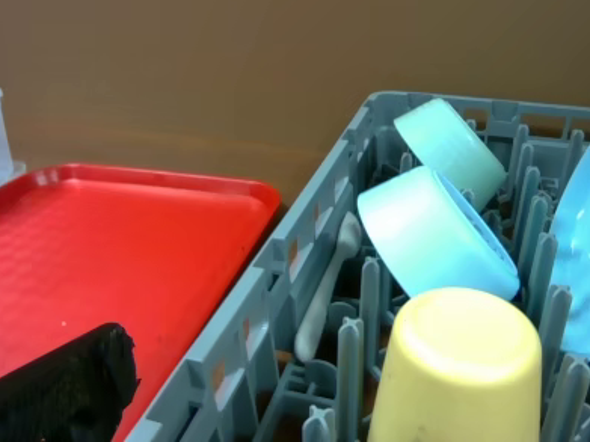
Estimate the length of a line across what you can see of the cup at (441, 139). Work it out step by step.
True span ≈ 10.1 cm
Opposite edges: (414, 109), (491, 196)
Span in pixels = √((491 − 414)² + (196 − 109)²) = 116 px
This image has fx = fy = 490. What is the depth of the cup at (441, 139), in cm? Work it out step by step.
Distance from the camera = focal length × true span / span in pixels = 490 × 10.1 / 116 = 42.7 cm
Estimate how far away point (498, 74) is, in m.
0.57
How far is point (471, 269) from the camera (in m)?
0.27
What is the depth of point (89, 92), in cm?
70.9
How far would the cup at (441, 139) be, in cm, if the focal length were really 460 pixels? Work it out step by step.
Distance from the camera = focal length × true span / span in pixels = 460 × 10.1 / 116 = 40.1 cm
